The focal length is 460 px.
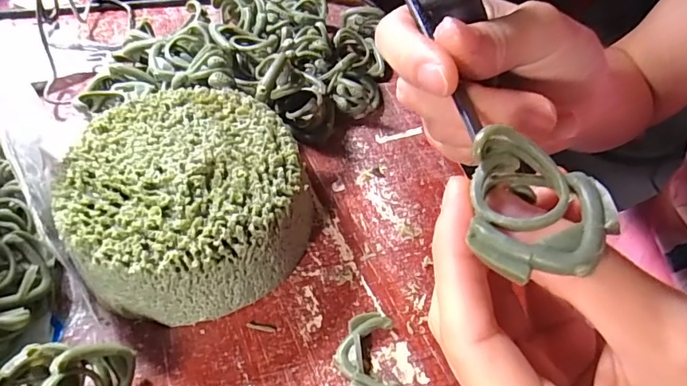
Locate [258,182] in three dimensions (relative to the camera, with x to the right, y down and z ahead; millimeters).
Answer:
(-36, -5, 192)

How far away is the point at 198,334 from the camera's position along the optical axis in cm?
19.5

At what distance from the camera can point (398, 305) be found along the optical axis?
20.6cm

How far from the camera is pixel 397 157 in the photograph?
259mm

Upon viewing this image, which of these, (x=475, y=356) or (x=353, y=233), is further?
(x=353, y=233)

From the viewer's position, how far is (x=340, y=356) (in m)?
0.187

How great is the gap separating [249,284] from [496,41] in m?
0.133

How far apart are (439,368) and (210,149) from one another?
134 mm

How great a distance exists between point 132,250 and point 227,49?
0.133m

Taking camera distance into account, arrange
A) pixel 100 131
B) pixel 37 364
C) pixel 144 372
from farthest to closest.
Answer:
pixel 100 131, pixel 144 372, pixel 37 364

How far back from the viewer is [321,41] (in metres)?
0.272

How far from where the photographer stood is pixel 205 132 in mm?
205

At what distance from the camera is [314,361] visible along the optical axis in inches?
7.46

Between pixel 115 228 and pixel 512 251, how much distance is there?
144mm

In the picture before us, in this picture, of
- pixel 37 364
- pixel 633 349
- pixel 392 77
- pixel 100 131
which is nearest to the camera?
pixel 633 349

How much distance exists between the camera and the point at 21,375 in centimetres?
15.1

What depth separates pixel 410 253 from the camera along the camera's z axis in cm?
22.2

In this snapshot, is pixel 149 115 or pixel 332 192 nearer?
pixel 149 115

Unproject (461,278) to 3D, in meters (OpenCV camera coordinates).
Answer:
(0.030, 0.022, 0.117)

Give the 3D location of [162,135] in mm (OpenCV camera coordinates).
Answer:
(-80, -25, 202)

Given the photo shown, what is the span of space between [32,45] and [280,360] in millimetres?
282

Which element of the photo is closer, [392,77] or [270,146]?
[270,146]

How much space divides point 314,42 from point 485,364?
0.213 metres
